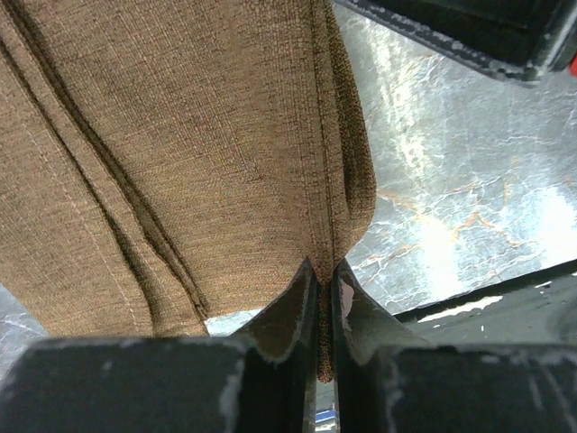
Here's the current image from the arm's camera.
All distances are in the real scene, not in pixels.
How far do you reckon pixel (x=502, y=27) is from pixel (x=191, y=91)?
4.0 in.
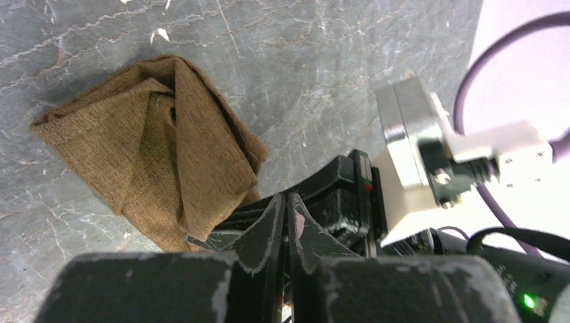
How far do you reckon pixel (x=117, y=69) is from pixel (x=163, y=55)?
1.0 in.
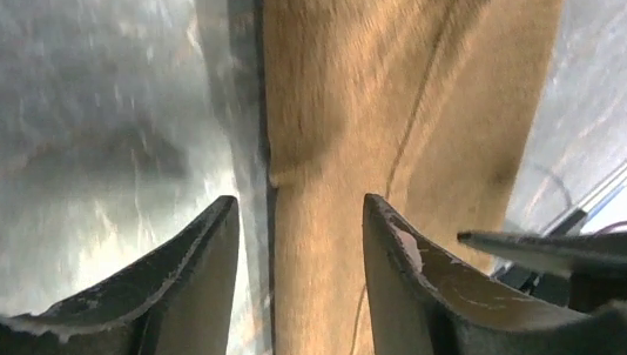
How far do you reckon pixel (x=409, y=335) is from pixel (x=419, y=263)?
0.6 in.
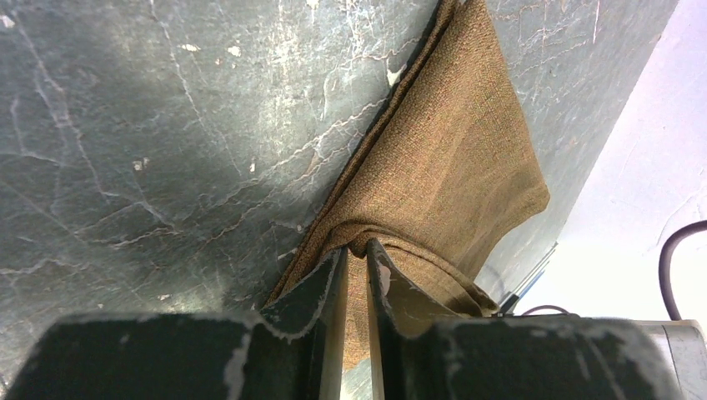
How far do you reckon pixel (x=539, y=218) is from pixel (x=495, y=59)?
14.4 in.
